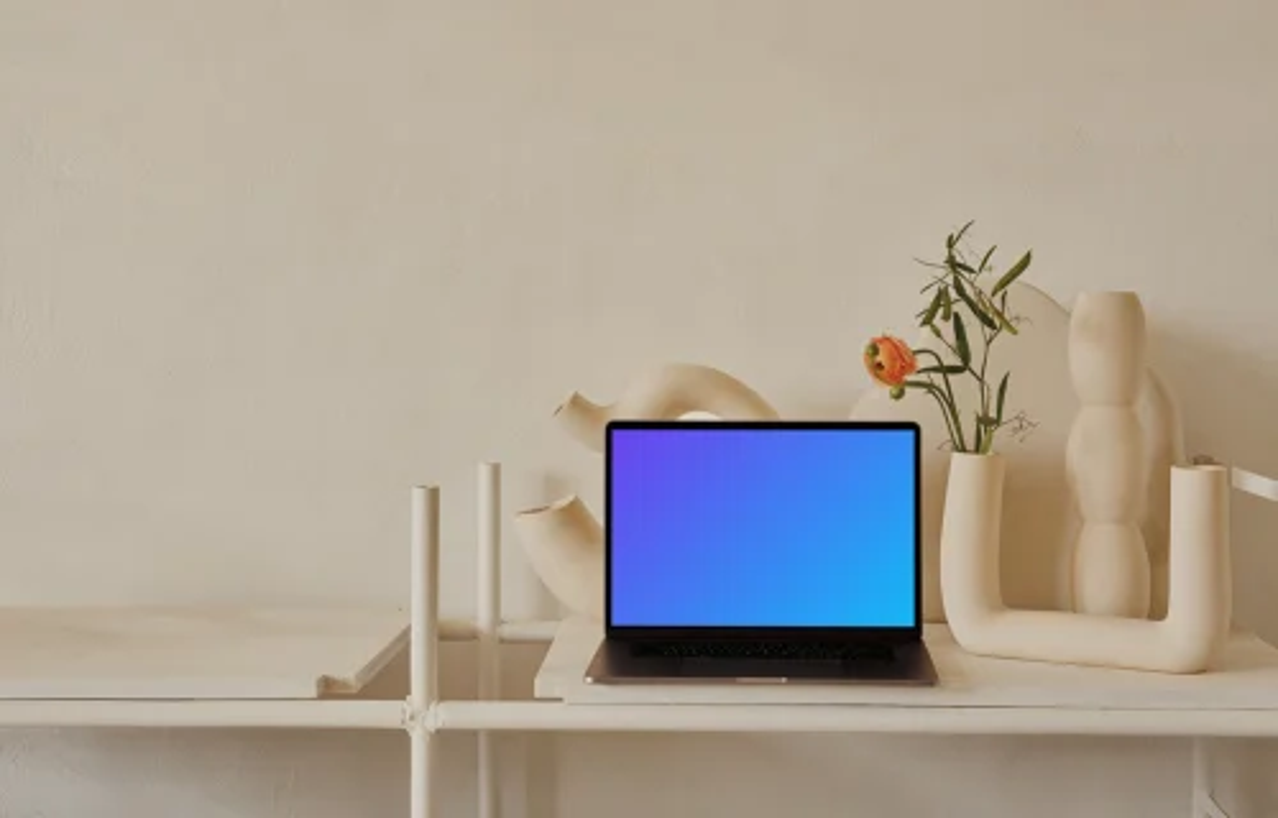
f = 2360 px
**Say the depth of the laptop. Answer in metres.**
I'd say 2.67 meters.

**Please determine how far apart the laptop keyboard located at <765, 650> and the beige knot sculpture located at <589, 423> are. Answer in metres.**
Estimated: 0.37 meters.

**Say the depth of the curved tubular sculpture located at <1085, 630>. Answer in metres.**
It's about 2.58 meters away.

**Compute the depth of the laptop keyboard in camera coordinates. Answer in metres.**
It's about 2.63 meters away.

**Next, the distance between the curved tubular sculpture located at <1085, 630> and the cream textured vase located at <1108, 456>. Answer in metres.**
Straight line: 0.22 meters.

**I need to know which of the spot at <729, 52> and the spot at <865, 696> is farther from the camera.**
The spot at <729, 52> is further away.

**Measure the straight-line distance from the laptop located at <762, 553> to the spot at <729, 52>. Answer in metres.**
roughly 0.66 meters

